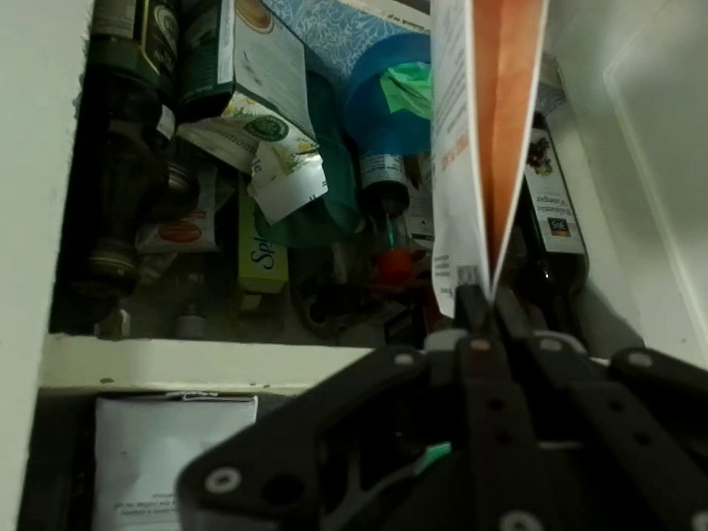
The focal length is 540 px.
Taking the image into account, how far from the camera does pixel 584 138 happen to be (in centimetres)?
49.4

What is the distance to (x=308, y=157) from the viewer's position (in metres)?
0.392

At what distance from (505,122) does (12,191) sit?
19.4cm

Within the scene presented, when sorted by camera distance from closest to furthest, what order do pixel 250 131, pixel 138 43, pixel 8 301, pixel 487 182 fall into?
1. pixel 487 182
2. pixel 8 301
3. pixel 138 43
4. pixel 250 131

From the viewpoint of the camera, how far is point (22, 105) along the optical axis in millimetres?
241

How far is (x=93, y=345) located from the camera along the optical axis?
0.801ft

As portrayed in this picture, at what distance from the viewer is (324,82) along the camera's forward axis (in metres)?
0.485

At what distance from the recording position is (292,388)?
0.933ft

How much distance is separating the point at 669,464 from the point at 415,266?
44.0 cm

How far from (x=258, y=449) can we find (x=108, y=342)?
0.594 feet

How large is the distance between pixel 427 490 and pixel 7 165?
8.73 inches

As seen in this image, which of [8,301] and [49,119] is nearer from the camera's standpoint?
[8,301]

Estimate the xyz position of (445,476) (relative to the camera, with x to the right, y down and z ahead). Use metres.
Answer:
(0.015, 0.035, 0.088)

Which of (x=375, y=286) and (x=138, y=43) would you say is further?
(x=375, y=286)

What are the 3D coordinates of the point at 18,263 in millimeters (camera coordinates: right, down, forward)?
(-128, -1, 215)

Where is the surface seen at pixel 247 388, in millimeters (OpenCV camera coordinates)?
(-53, 61, 273)

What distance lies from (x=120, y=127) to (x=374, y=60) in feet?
0.776

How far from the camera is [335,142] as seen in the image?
0.484m

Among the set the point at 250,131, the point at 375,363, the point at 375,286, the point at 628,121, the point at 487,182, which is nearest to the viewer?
the point at 375,363

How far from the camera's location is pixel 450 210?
0.577 feet

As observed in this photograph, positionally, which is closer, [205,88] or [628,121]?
[205,88]

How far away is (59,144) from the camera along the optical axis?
0.789ft

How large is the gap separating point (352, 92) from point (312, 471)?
428mm
